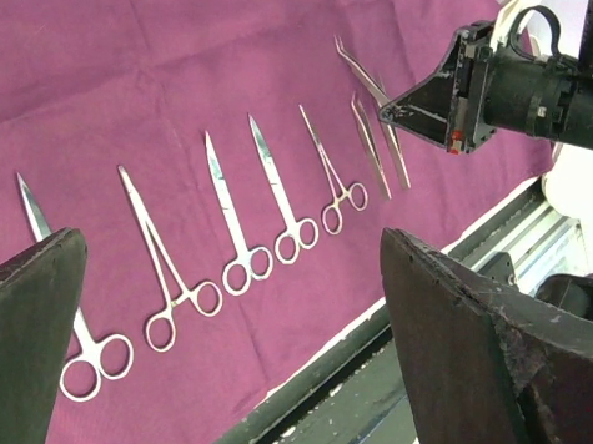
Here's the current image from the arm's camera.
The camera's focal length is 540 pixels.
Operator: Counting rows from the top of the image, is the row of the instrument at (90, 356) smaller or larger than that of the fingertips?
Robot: The row number is larger for the instrument at (90, 356).
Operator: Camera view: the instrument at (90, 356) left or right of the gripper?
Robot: Easy: left.
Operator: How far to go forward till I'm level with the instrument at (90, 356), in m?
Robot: 0.055m.
